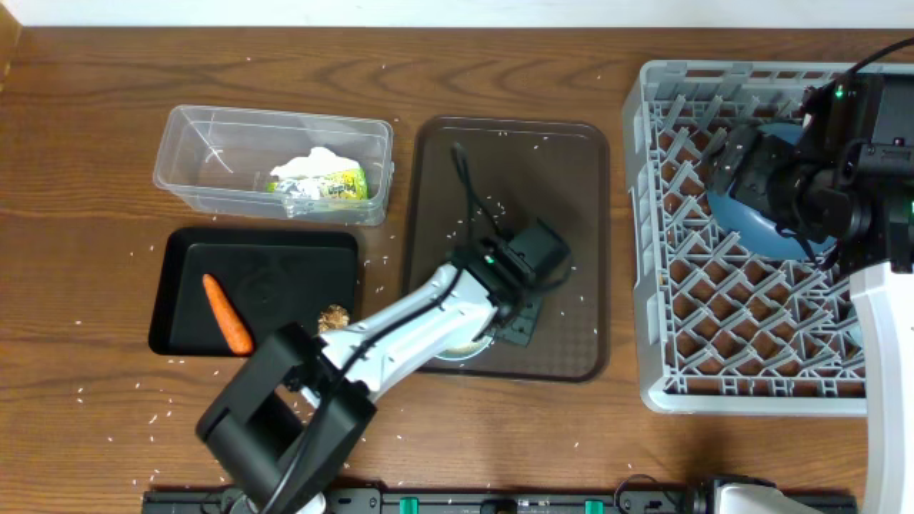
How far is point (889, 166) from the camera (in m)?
0.471
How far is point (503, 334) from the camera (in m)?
0.775
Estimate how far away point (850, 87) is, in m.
0.486
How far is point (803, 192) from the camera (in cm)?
53.5
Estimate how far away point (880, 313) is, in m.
0.427
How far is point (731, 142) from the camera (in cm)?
60.6
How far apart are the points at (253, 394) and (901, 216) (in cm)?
44.8
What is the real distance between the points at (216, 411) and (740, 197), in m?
0.481
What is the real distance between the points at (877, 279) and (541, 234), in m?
0.308
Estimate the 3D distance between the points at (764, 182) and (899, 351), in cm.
22.5
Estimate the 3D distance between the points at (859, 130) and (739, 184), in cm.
12.3
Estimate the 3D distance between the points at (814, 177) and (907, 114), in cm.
8.2
